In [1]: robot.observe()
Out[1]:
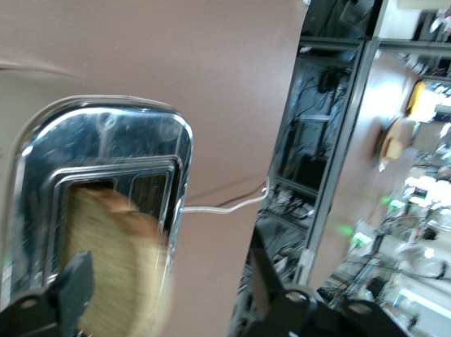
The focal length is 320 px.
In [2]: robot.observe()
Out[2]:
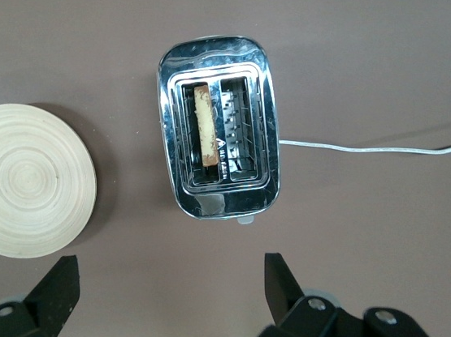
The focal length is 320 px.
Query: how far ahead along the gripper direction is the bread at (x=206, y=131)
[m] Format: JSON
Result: {"estimate_m": 0.280}
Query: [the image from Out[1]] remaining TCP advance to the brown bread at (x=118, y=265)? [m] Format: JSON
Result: {"estimate_m": 0.033}
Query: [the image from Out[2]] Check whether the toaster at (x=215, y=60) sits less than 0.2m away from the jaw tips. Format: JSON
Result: {"estimate": false}
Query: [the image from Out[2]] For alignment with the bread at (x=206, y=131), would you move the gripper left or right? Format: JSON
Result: {"estimate": "right"}
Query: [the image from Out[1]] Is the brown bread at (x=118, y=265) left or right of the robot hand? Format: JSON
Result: {"estimate": "left"}
